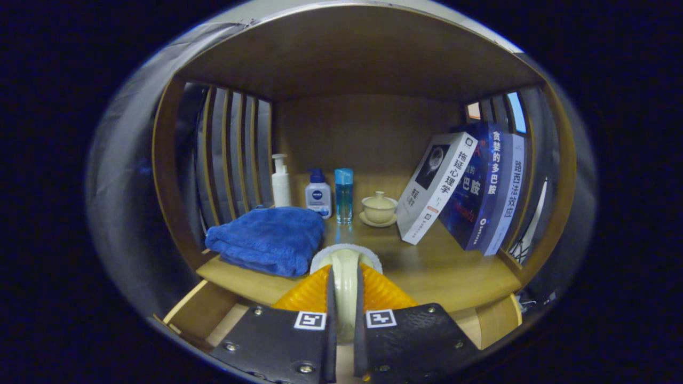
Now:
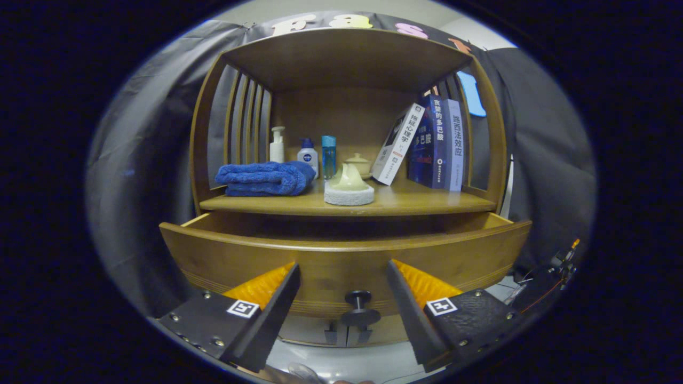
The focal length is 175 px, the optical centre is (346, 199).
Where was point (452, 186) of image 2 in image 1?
[488, 250]
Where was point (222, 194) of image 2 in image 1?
[216, 257]
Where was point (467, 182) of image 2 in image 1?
[506, 246]
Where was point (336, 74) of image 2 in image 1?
[352, 77]
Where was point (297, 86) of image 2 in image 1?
[302, 93]
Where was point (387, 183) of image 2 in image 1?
[413, 243]
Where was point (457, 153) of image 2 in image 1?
[506, 215]
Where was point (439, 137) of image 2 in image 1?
[491, 190]
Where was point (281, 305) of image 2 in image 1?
on the gripper
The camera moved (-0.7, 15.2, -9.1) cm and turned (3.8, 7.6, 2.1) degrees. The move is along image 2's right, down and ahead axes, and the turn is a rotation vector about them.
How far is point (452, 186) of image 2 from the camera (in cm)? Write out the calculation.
Same point in image 1: (488, 250)
Lens distortion: too large to triangulate
Estimated depth ≈ 34.6 cm
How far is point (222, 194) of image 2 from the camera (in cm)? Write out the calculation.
Same point in image 1: (216, 257)
Lens distortion: too large to triangulate
Estimated depth ≈ 28.6 cm
